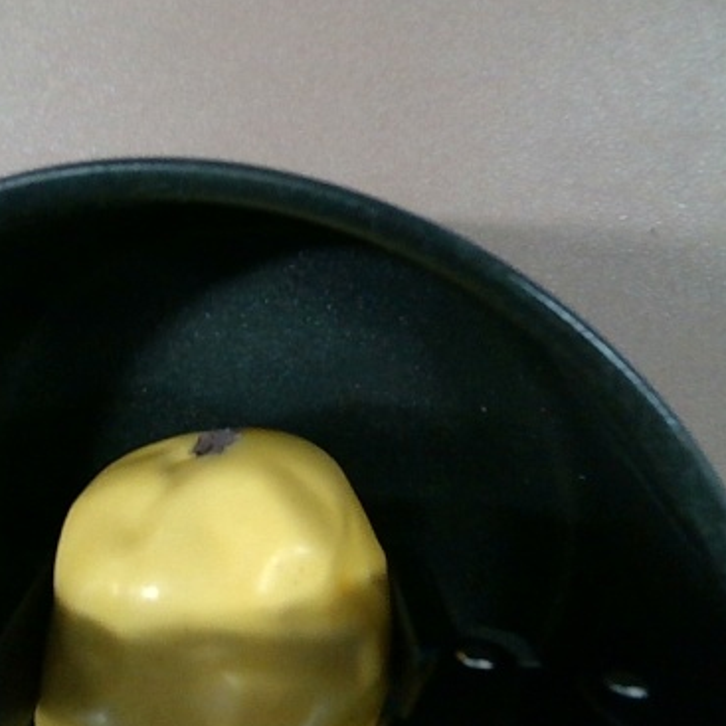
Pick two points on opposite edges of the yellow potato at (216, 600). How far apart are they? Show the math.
Actual size ≈ 6.2 cm
Endpoints: (54, 600), (392, 600)
Apparent size = 392 - 54 = 338 px
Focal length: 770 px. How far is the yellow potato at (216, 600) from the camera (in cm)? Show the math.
Depth = focal length × actual size / apparent size = 770 × 6.2 / 338 = 14.1 cm
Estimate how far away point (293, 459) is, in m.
0.14
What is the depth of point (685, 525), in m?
0.10
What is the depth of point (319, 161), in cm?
17.6
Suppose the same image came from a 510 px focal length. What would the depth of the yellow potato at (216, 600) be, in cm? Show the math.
Depth = focal length × actual size / apparent size = 510 × 6.2 / 338 = 9.4 cm
